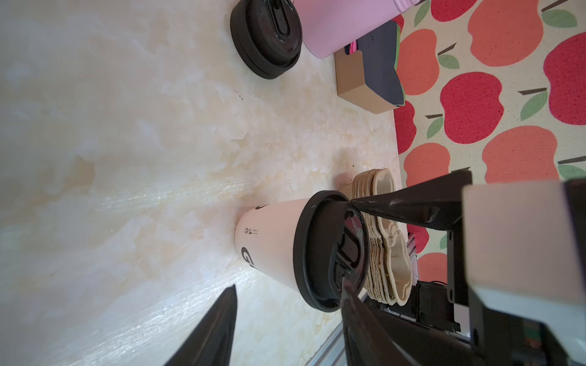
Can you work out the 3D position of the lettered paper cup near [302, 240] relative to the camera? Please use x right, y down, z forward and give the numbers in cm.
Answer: (1.0, 4.1, 14.4)
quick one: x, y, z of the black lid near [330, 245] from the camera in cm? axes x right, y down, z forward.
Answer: (2.9, 4.3, 13.9)
